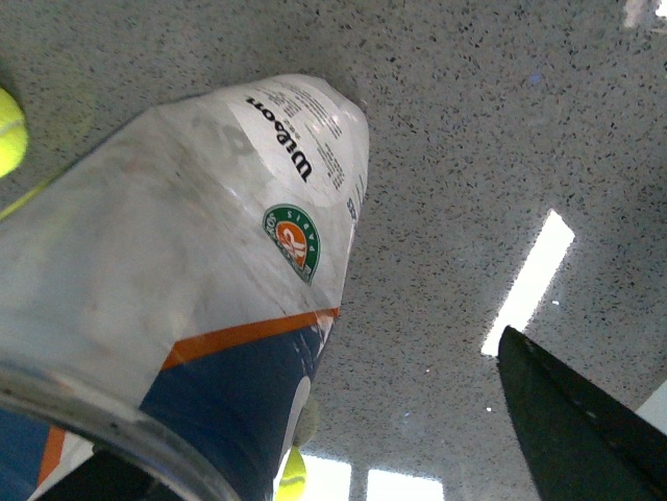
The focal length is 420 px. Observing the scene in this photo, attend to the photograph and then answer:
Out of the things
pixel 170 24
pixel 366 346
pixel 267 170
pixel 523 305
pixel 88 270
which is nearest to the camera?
pixel 88 270

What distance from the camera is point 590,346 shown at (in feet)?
0.938

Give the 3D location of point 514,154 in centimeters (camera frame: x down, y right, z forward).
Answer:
(-5.5, 9.8, 22.3)

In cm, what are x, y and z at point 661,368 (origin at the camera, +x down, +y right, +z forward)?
(7.8, 22.9, 28.7)

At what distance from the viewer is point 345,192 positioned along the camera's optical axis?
16.0 cm

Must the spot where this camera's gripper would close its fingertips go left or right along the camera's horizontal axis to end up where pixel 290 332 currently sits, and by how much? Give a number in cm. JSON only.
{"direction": "left", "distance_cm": 1.9}

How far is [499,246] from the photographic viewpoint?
255 mm

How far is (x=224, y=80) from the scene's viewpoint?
22.5cm

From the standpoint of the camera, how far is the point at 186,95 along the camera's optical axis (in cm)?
23.3

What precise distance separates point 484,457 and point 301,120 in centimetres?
35.3

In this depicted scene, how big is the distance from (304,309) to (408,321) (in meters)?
0.202

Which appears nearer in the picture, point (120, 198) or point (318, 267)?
point (120, 198)

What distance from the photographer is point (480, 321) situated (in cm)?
28.8

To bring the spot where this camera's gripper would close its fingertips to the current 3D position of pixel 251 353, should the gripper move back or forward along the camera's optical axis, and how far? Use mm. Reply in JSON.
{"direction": "back", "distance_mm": 19}

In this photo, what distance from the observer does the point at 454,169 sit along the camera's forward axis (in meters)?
0.232

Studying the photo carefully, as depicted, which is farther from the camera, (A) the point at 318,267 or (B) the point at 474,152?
(B) the point at 474,152

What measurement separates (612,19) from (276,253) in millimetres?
192

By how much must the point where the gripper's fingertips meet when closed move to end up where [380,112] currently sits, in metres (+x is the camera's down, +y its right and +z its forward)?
(-0.098, 0.017, 0.119)

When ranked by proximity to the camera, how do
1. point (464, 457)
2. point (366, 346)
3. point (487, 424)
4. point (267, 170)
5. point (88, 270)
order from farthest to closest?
point (464, 457), point (487, 424), point (366, 346), point (267, 170), point (88, 270)

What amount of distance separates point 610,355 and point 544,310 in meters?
0.063

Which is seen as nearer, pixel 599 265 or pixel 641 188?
pixel 641 188

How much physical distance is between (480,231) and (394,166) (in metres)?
0.067

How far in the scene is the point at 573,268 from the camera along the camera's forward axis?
256 mm

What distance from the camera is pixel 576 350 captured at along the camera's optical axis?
0.951ft

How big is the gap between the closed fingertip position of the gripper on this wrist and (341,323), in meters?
0.205

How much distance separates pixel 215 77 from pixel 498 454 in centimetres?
37.2

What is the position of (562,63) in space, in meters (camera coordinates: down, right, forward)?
(-0.092, 0.109, 0.196)
